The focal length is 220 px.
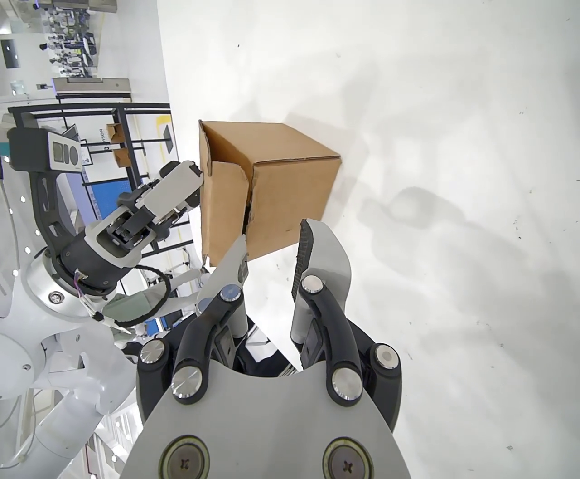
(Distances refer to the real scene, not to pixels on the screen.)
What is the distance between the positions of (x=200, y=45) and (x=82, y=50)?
5.540m

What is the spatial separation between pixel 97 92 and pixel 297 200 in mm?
4888

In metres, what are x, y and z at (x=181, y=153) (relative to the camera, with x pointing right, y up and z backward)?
(-0.199, 0.172, -0.453)

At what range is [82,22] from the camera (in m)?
3.231

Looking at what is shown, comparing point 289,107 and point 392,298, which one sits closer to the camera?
point 392,298

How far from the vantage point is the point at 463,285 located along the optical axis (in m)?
0.125

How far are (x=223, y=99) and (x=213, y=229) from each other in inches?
8.75

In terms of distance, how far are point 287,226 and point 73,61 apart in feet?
19.071

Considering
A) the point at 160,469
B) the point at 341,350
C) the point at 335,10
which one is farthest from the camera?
the point at 335,10

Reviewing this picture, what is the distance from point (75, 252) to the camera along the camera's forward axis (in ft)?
0.593

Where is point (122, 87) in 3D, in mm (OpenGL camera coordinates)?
(-2547, 2477, -3481)

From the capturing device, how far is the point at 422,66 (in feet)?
0.363

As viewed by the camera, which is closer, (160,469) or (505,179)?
(160,469)

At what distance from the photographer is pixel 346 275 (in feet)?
0.311

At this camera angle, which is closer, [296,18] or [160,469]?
[160,469]

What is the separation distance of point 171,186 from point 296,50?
150mm

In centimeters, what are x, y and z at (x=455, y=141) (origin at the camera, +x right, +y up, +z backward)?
(9.6, 5.1, -11.0)

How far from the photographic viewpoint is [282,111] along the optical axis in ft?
0.666

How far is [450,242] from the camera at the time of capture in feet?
0.410

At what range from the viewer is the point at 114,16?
3011mm

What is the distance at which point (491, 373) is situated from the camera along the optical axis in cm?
12.3

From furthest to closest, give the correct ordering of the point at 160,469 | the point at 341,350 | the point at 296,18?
the point at 296,18 → the point at 341,350 → the point at 160,469

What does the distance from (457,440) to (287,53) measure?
34.0 centimetres
